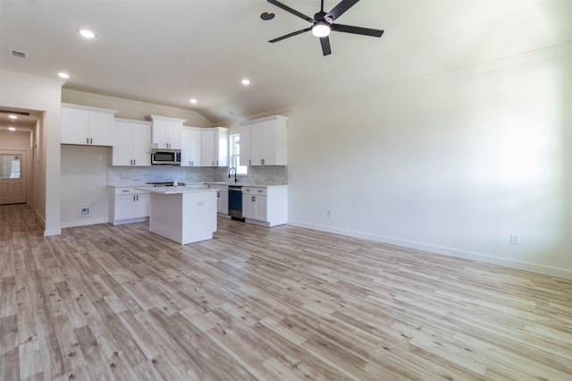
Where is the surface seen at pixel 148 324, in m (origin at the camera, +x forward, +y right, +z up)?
(2.13, -1.14, -1.11)

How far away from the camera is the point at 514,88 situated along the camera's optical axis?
3.40m

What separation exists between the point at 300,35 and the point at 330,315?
11.2ft

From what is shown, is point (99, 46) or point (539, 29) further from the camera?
point (99, 46)

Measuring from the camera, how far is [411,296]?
266 centimetres

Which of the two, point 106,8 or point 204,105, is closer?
point 106,8

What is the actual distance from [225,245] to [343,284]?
2.26 metres

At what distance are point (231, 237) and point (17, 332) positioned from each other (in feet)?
10.3

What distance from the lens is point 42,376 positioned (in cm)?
157

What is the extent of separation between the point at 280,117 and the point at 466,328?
5083mm

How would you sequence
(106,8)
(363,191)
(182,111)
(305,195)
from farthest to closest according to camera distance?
(182,111)
(305,195)
(363,191)
(106,8)

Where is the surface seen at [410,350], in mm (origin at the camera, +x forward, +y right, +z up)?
(1863, 905, -1157)

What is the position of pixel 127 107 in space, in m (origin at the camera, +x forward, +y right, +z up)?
(6.45, -3.98, 2.07)

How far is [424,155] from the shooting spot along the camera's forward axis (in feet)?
13.6

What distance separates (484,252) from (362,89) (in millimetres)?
3270

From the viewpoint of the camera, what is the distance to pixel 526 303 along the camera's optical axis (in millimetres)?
2535

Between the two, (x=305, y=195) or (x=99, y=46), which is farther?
(x=305, y=195)

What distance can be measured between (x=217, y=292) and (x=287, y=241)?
7.13 feet

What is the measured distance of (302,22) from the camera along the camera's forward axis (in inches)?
124

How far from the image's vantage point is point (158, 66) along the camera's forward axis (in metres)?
4.45

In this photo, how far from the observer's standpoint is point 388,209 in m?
4.56

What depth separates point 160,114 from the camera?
7027mm

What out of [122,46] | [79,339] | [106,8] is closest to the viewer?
[79,339]
